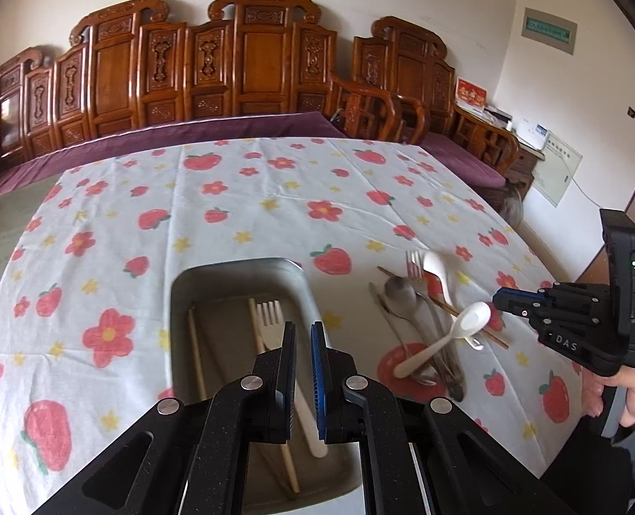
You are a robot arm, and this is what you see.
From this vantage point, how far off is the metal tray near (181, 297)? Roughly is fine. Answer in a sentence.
The distance from the camera to the metal tray near (181, 297) is 23 cm.

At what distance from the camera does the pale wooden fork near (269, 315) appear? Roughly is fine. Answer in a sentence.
The pale wooden fork near (269, 315) lies at roughly 25 cm from the camera.

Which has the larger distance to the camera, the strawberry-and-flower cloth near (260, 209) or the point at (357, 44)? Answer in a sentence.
Comparing the strawberry-and-flower cloth near (260, 209) with the point at (357, 44), the object at greater depth is the point at (357, 44).

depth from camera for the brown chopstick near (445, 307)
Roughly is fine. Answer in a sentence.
The brown chopstick near (445, 307) sits 31 cm from the camera.

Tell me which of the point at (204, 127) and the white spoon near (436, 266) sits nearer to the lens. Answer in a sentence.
In the depth comparison of the point at (204, 127) and the white spoon near (436, 266), the closer one is the white spoon near (436, 266).

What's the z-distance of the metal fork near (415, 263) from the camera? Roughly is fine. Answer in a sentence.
The metal fork near (415, 263) has a depth from the camera of 35 cm.

